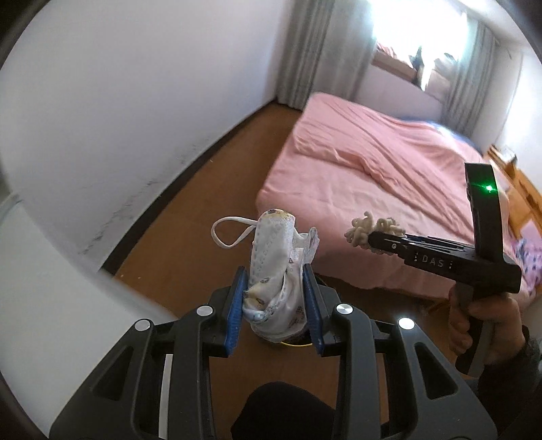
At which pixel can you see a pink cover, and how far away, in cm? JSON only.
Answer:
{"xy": [373, 176], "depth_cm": 80.8}

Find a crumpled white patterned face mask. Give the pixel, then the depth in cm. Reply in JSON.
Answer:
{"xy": [274, 271], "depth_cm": 11.0}

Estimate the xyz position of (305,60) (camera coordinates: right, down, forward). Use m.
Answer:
(0.435, -2.058, 2.067)

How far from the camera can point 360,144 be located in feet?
3.467

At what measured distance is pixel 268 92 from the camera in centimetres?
220.6

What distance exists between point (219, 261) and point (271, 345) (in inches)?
16.80

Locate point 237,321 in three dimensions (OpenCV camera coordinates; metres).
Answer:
(-0.015, 0.045, 0.085)

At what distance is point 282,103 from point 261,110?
19.53 inches

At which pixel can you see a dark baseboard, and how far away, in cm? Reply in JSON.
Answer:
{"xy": [152, 213], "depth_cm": 94.0}

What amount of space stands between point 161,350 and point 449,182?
175.4cm

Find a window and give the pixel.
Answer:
(407, 44)

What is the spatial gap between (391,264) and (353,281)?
0.478ft

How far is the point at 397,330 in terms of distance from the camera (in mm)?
61

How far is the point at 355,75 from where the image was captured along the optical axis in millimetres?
2039

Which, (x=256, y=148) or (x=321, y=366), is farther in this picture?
(x=256, y=148)

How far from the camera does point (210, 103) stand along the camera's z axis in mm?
1115

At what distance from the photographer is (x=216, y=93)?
112.5cm

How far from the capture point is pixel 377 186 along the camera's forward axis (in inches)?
30.35

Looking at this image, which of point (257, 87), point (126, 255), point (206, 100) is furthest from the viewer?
point (257, 87)

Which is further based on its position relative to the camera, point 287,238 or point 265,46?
point 265,46

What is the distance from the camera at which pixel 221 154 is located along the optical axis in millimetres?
1499
